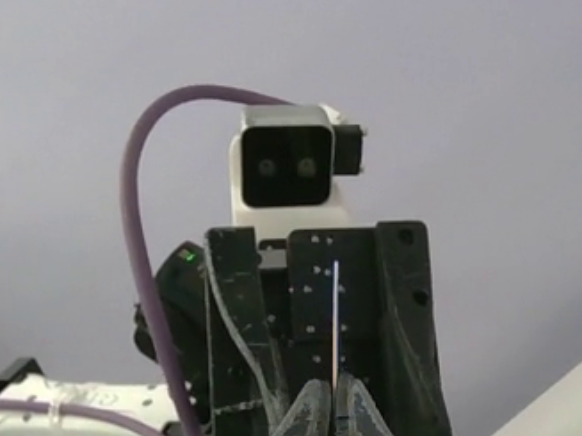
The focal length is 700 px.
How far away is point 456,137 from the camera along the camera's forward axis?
2.584 ft

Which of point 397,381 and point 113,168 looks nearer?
point 397,381

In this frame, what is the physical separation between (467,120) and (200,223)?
1.047 ft

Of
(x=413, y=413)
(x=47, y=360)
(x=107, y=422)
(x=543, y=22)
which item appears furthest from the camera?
(x=47, y=360)

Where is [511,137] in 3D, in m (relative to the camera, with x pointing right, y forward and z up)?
(0.251, 0.786, 0.090)

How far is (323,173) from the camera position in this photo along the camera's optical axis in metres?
0.33

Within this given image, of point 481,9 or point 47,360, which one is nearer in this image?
point 481,9

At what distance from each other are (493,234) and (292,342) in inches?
21.94

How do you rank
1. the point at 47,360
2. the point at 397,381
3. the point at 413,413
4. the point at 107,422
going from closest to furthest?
the point at 413,413 → the point at 397,381 → the point at 107,422 → the point at 47,360

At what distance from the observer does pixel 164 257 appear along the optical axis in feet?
2.60

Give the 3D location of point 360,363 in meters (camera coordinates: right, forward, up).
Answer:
(0.030, 0.291, -0.062)

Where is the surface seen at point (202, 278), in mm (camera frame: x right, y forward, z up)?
(-46, 372, -32)

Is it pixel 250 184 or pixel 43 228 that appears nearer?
pixel 250 184

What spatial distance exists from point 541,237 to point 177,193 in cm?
42.1

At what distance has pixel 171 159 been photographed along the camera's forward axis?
2.564ft

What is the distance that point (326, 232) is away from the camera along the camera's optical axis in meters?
0.31

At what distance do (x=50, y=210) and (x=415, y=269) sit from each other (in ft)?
2.00

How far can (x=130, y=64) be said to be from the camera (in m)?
0.79

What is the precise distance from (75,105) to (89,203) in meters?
0.11

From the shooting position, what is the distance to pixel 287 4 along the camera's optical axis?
2.540 ft

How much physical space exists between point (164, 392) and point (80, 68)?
1.473ft

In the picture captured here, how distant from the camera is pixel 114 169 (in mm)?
801

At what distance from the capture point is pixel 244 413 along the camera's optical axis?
0.884ft
